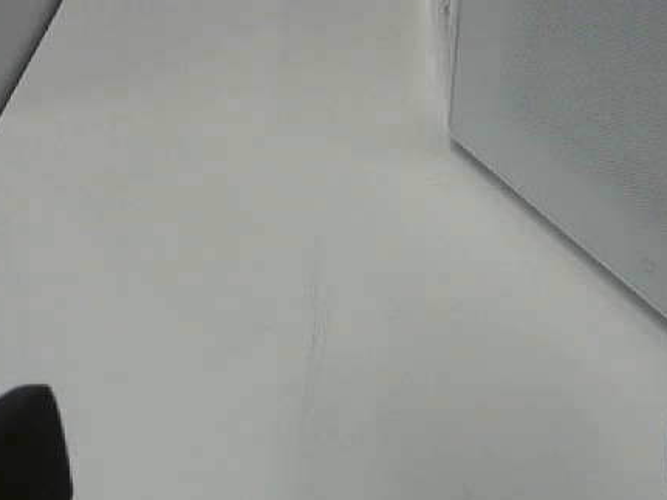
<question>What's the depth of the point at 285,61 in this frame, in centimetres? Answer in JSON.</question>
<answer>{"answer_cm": 63.6}</answer>
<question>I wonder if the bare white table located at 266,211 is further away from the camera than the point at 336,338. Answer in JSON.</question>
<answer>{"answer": true}</answer>
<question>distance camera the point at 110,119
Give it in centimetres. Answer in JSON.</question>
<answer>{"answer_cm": 59.8}</answer>
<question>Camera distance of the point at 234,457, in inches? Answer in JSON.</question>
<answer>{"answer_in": 15.9}</answer>
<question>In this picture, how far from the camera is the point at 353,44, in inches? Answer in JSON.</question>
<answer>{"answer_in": 25.5}</answer>
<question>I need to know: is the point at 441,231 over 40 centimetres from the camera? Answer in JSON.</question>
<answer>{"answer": true}</answer>
